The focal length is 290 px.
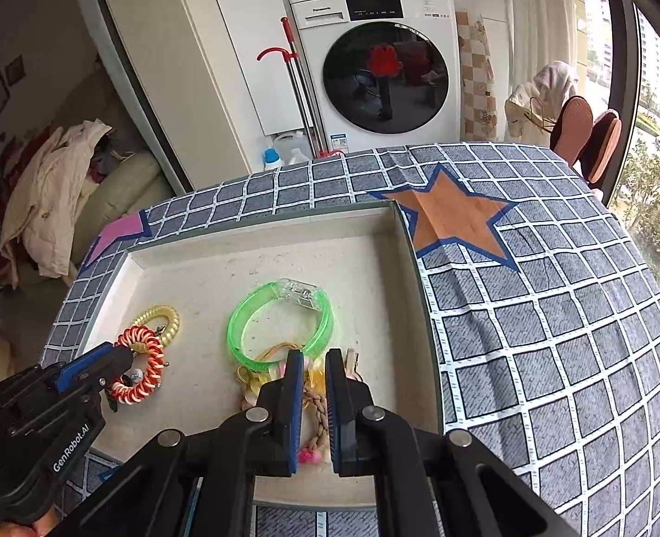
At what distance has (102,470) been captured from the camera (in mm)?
134

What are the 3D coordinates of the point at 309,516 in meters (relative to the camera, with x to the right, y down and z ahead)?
(-0.009, 0.140, 0.117)

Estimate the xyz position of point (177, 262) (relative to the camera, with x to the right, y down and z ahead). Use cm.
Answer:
(-16.1, -0.9, 27.4)

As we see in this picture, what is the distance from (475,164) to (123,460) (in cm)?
47.0

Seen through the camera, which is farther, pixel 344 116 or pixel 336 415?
pixel 344 116

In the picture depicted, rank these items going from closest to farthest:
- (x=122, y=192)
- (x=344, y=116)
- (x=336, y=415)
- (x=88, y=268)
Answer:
(x=336, y=415) → (x=88, y=268) → (x=122, y=192) → (x=344, y=116)

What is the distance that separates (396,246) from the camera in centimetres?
22.8

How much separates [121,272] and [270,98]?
3.511ft

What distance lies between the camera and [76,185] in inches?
27.31

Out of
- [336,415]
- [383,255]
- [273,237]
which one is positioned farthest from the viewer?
[273,237]

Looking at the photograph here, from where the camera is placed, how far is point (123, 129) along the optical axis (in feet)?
2.805

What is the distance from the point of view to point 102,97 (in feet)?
2.596

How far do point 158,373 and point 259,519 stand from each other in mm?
117

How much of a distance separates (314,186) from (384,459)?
0.301 m

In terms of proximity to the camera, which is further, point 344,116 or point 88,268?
point 344,116

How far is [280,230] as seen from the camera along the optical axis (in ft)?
0.816

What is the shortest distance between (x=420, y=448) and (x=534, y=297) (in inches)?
7.03

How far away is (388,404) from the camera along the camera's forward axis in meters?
0.155

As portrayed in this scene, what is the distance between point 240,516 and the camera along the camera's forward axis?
3.9 centimetres

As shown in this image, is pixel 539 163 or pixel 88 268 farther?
pixel 88 268

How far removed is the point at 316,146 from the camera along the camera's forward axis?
1.146 meters

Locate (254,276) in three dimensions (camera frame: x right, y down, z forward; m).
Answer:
(-0.065, 0.006, 0.242)

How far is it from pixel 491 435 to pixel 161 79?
43.52 inches
